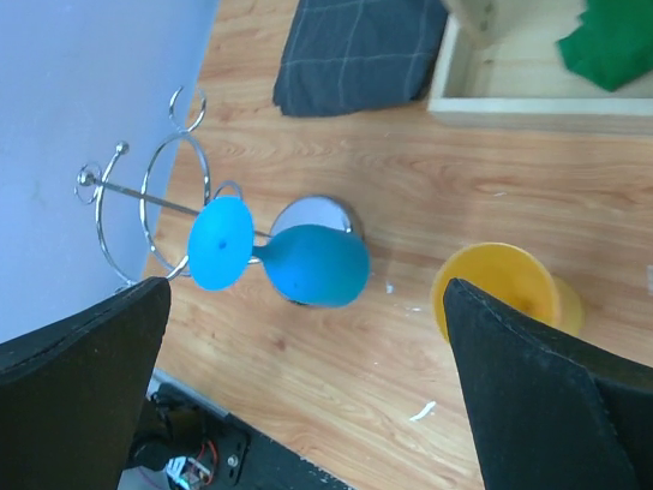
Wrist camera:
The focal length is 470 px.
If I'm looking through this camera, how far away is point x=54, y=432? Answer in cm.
Roughly 8.8 centimeters.
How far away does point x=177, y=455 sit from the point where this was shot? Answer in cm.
Roughly 61.3 centimeters.
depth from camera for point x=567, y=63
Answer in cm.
Roughly 45.2 centimeters.
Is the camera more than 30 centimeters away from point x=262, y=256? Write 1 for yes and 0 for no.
1
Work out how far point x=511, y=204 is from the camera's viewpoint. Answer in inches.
Roughly 18.9 inches.
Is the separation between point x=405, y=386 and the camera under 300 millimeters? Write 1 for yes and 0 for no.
0
